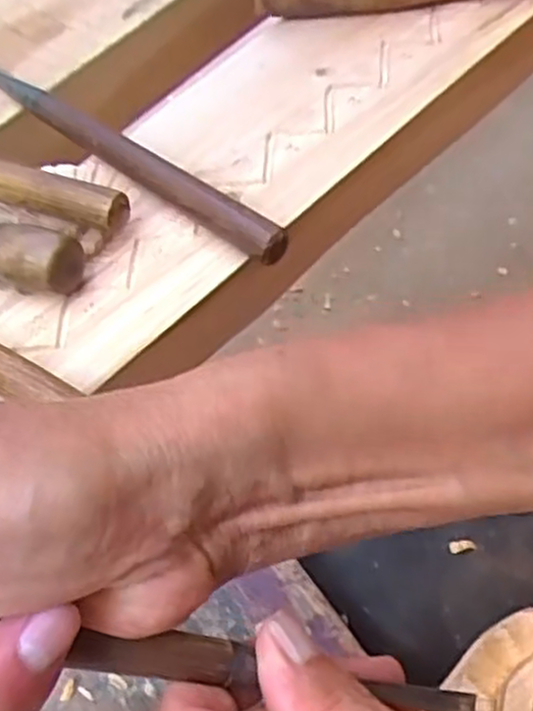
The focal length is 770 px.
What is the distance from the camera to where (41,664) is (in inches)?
6.69

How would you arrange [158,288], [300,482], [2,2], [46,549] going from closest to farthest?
[46,549], [300,482], [158,288], [2,2]

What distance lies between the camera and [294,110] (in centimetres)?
40.1

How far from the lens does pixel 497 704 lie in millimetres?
242

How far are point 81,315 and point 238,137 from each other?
12.8 cm

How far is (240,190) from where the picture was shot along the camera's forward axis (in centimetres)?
37.1

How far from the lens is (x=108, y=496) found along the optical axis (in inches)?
6.51

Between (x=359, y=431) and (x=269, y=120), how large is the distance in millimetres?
242

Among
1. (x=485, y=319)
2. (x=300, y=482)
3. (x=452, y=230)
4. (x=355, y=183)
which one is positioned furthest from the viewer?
(x=452, y=230)

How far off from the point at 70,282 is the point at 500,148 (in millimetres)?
1027

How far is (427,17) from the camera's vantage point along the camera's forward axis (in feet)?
1.44

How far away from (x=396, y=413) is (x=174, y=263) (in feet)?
0.57

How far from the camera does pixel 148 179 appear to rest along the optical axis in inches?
14.14

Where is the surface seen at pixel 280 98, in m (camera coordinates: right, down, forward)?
(0.007, -0.135, 0.407)

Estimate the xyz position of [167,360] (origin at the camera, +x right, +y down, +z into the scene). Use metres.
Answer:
(-0.043, 0.002, 0.334)

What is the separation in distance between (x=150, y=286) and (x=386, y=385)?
167 mm

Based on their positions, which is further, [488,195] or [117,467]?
[488,195]

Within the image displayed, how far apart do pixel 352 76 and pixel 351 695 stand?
31.7cm

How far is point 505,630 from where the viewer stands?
257 millimetres

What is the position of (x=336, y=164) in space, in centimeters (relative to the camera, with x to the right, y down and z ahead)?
(3.4, -9.3, 37.8)

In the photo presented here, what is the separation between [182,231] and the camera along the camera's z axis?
0.35m

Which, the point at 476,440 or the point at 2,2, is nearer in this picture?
the point at 476,440

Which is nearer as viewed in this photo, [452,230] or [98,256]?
[98,256]
